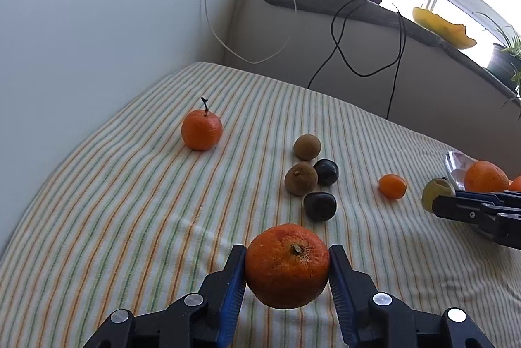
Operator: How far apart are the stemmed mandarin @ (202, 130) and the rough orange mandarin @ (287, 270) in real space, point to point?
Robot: 150 mm
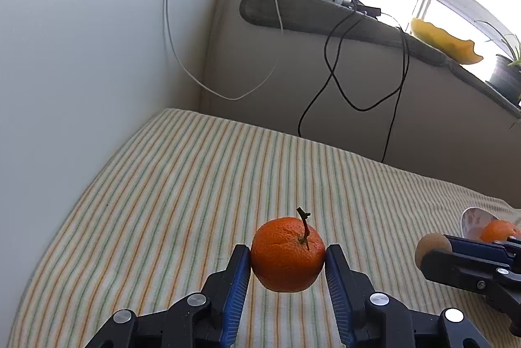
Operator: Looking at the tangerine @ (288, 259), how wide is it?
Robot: 35 mm
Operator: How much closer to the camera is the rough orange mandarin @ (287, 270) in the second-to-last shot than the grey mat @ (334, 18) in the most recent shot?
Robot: 282 mm
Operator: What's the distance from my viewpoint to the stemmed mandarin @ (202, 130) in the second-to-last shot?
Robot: 200 mm
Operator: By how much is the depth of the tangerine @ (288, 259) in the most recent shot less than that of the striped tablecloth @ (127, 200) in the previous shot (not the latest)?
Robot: 43 mm
